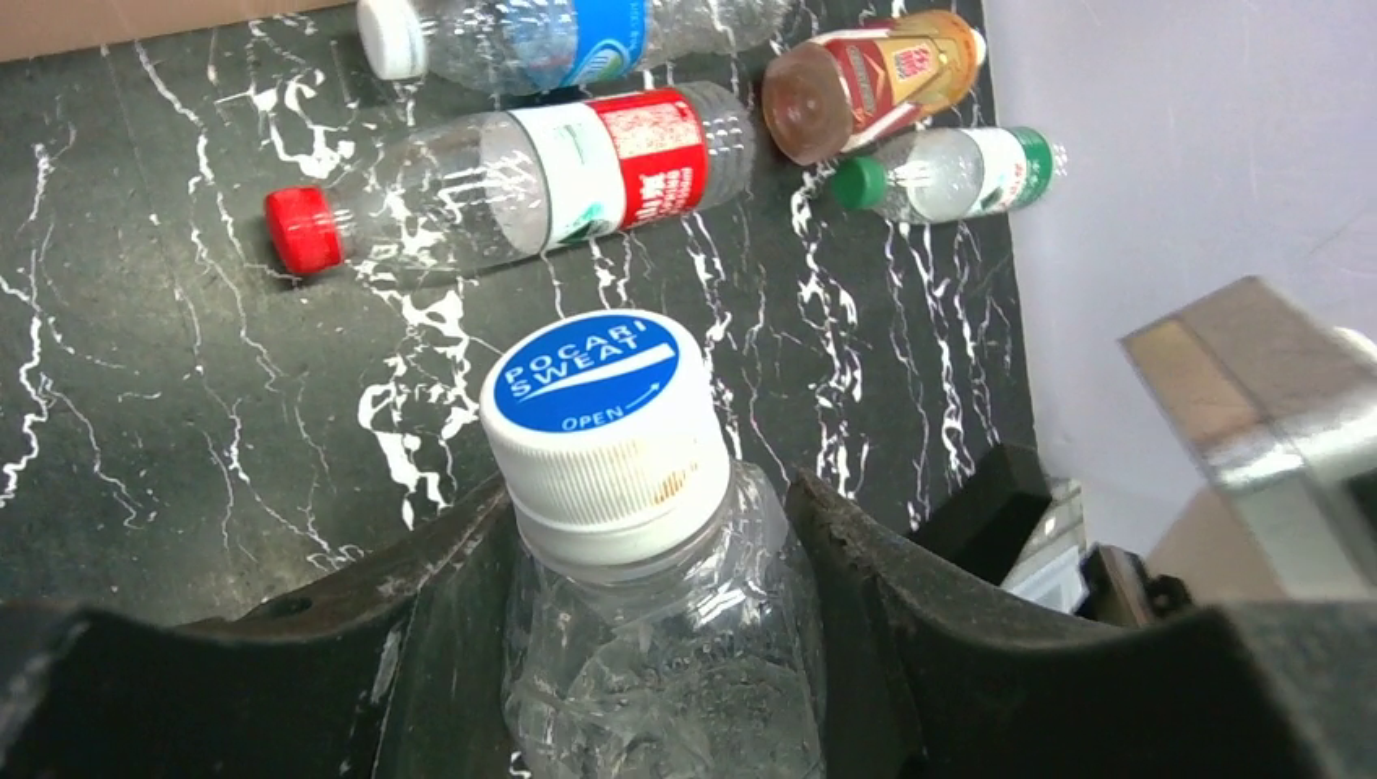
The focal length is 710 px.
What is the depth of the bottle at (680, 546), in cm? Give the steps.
Actual size ≈ 4.7 cm
Opposite edges: (520, 559), (794, 537)
Apparent size = √((794 − 520)² + (559 − 537)²) = 275 px
Depth = focal length × actual size / apparent size = 710 × 4.7 / 275 = 12.1 cm
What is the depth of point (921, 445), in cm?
53.8
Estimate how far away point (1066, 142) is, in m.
0.575
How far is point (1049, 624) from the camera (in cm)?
6.9
